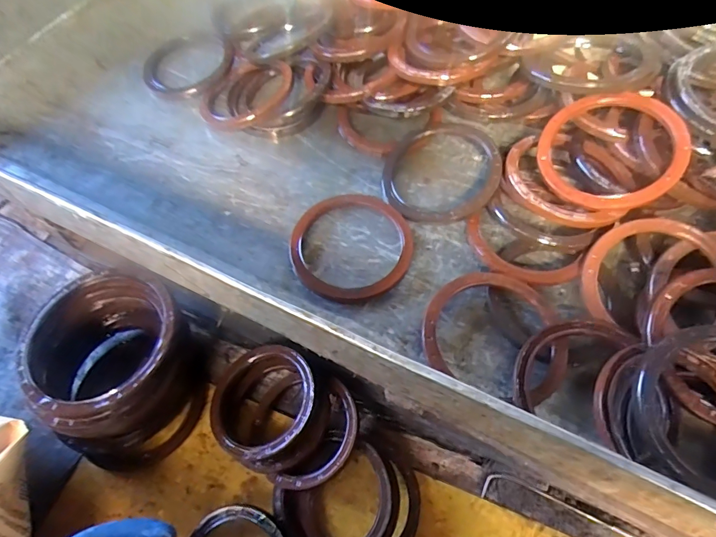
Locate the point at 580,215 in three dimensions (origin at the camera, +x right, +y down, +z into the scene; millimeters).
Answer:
(262, -63, 509)

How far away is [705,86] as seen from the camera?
1.926 feet

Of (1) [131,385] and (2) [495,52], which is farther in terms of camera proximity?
(2) [495,52]

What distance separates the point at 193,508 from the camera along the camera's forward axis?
521 mm

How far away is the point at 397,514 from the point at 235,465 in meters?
0.21

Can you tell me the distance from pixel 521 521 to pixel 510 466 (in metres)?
0.06

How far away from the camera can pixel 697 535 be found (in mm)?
382

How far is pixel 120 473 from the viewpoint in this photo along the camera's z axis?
54.4cm

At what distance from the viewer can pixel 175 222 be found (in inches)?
21.86

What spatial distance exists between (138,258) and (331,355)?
0.820 ft

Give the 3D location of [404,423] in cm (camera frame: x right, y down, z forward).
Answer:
(6.1, 20.7, 56.7)

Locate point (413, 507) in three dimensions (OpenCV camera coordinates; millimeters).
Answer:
(66, 289, 513)

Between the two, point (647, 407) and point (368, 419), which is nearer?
point (647, 407)

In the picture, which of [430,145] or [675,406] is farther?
[430,145]

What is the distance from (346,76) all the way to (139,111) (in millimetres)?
328

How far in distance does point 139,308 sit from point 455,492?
0.51m

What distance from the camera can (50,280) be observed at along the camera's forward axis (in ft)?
2.21

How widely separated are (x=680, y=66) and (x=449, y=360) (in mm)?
465

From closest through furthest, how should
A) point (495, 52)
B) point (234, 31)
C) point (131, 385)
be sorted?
point (131, 385) → point (495, 52) → point (234, 31)

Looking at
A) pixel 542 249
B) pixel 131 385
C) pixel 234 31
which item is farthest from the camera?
pixel 234 31

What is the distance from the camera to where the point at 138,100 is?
651 millimetres

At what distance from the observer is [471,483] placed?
54.2 centimetres

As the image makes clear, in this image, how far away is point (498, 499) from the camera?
20.75 inches
